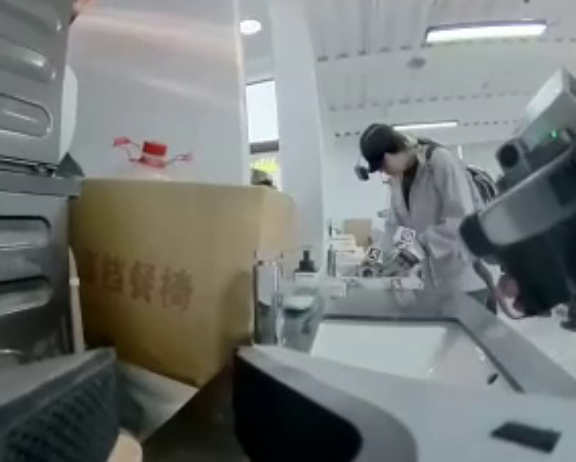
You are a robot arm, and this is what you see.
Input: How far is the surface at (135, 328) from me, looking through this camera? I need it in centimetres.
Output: 63.0cm.
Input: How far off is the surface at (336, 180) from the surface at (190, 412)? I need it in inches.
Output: 223.4in.
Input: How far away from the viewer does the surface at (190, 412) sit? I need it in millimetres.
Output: 322mm.
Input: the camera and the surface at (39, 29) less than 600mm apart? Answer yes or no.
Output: Yes.
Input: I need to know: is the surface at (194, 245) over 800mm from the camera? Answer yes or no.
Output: No.
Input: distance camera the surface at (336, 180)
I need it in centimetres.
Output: 578.9cm.
